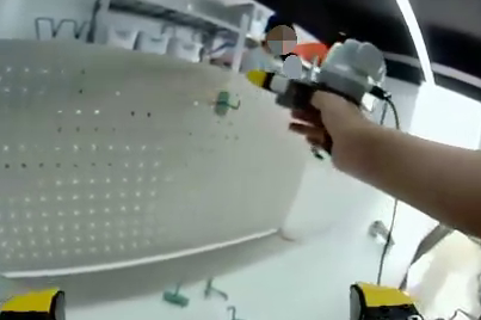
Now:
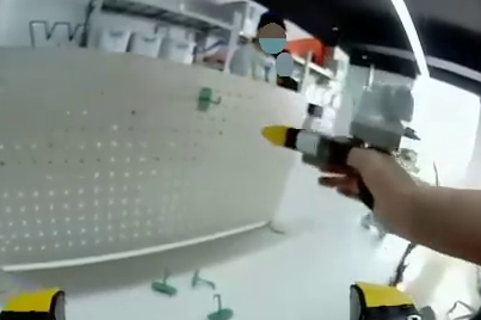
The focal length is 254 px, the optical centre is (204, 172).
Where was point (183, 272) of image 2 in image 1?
[195, 282]
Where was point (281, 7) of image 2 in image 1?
[288, 11]
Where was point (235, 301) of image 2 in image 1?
[248, 312]
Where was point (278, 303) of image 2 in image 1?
[291, 314]
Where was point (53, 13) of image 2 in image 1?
[59, 11]
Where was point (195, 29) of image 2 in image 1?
[202, 30]
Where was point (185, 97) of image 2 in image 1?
[203, 100]
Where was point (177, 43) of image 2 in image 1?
[183, 44]
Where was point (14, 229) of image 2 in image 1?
[19, 236]
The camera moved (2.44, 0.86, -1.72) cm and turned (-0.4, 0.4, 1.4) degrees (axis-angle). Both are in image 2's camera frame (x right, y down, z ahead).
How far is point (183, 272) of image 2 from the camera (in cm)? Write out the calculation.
Same point in image 1: (195, 282)
Lens distortion: too large to triangulate
Depth ≈ 46.1 cm
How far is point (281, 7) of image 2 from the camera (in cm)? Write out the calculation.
Same point in image 1: (288, 11)
Lens distortion: too large to triangulate
Depth ≈ 309.9 cm
